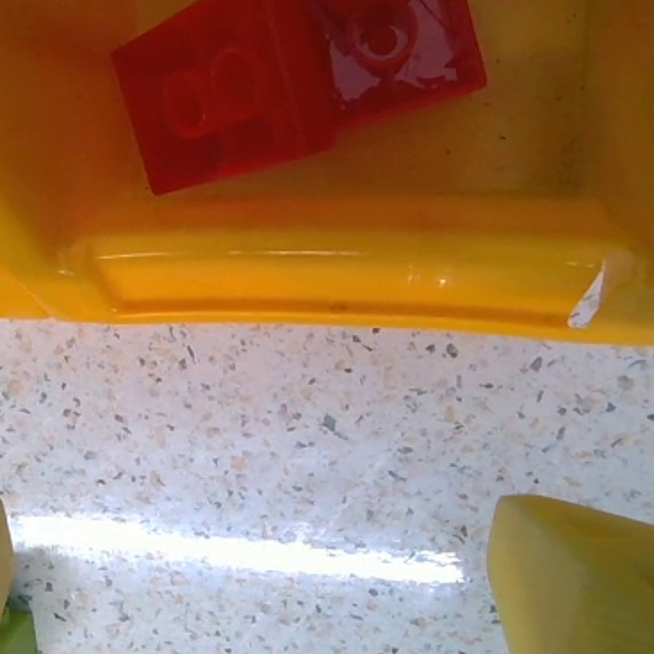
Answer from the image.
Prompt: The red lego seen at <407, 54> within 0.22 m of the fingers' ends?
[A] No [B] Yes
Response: [B] Yes

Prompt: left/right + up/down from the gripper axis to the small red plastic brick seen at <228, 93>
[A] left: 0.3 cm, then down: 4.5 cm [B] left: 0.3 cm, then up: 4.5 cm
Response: [B] left: 0.3 cm, then up: 4.5 cm

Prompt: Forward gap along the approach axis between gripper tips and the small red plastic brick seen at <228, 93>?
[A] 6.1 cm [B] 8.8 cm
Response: [A] 6.1 cm

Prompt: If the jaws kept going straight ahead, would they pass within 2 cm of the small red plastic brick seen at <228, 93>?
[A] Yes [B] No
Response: [B] No

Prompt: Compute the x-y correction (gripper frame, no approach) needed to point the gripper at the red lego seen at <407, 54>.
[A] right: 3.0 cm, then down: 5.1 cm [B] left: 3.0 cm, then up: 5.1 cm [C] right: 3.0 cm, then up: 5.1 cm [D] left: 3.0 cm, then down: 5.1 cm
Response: [C] right: 3.0 cm, then up: 5.1 cm

